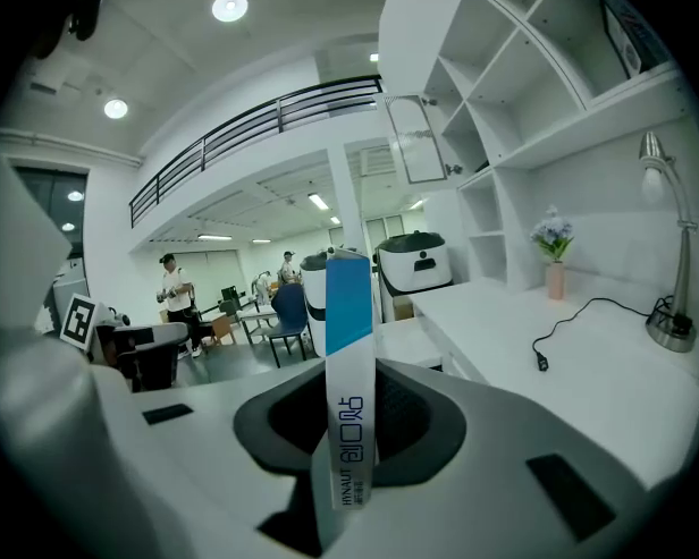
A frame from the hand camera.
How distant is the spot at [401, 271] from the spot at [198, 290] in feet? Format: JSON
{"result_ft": 20.4}
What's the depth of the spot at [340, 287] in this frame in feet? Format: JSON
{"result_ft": 0.3}
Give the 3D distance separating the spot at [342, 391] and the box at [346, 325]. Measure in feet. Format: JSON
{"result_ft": 0.1}
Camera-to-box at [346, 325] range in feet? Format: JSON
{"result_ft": 0.3}
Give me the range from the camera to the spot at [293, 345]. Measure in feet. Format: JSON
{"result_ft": 7.0}
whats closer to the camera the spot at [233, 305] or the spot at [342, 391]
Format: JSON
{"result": "spot at [342, 391]"}
